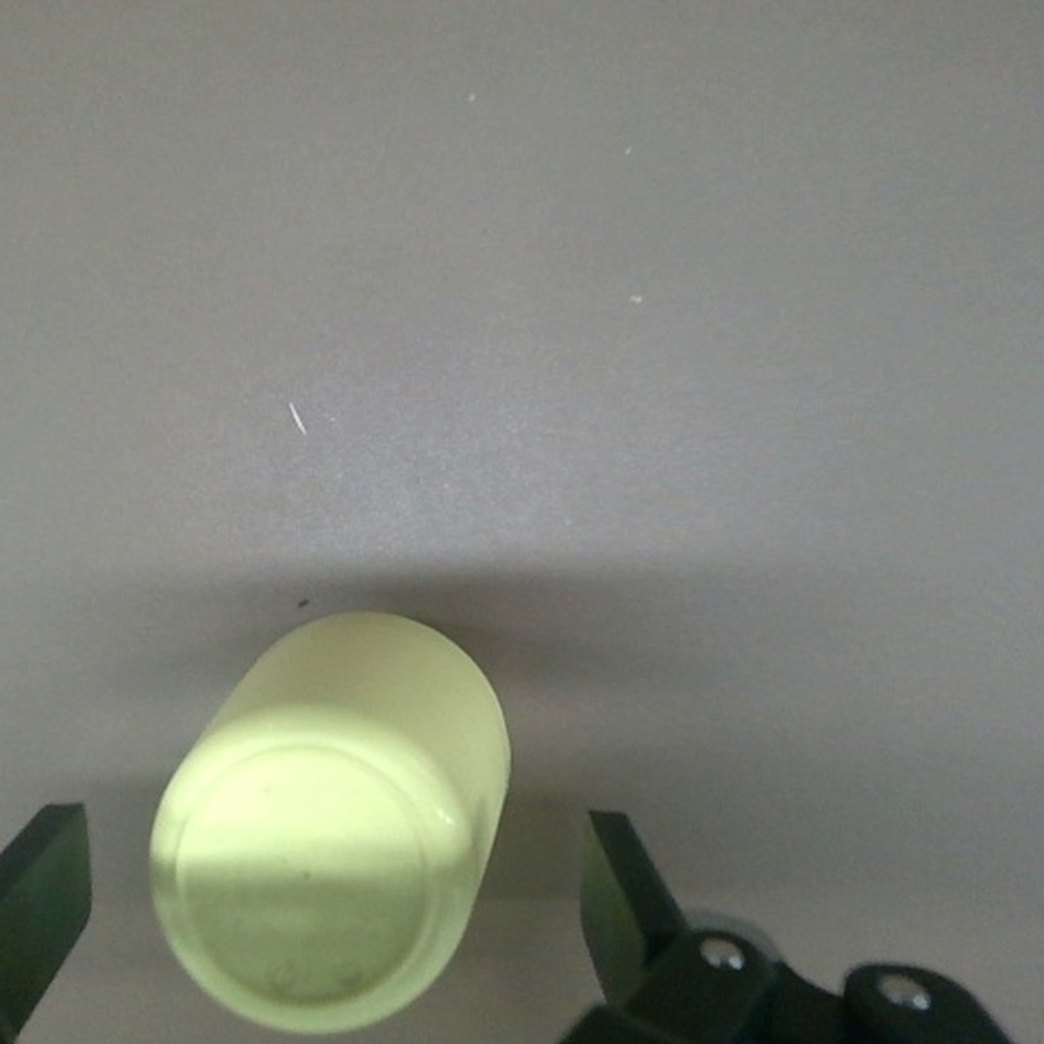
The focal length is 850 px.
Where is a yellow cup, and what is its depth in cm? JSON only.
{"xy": [329, 840], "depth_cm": 13.9}
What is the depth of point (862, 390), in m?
0.214
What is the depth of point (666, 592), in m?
0.216
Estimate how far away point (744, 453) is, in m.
0.216
